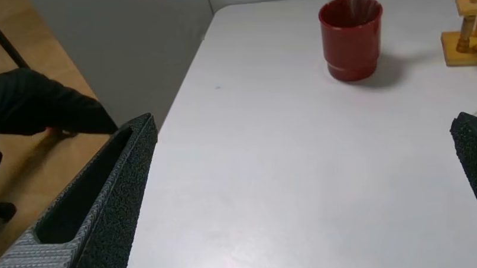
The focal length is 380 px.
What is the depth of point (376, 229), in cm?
37.6
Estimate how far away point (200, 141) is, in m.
0.500
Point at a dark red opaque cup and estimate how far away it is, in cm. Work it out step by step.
Position in the image: (349, 14)
Edges: (322, 39), (379, 39)
Span in pixels = 379 - 322 = 57 px
Real span ≈ 7.3 cm
Depth = focal length * real span / span in pixels = 380 * 7.3 / 57 = 48.7 cm
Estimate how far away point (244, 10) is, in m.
0.699
